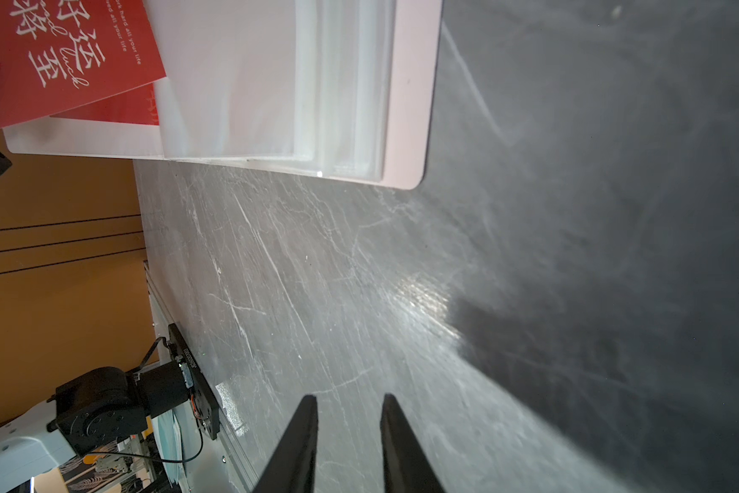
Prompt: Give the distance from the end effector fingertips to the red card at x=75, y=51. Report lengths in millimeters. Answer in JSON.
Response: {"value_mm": 292}

